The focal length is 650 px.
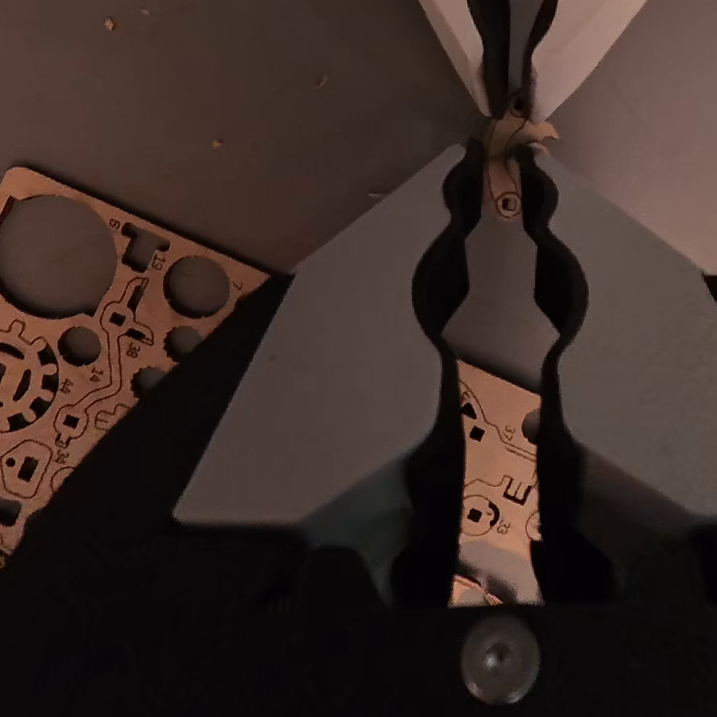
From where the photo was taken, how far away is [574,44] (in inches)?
4.14

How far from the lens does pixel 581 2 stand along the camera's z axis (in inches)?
3.79

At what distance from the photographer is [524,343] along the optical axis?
173 mm

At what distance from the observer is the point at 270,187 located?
172 mm

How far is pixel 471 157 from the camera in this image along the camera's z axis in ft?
0.388

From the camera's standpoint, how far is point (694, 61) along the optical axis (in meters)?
0.140

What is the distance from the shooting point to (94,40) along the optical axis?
6.63 inches
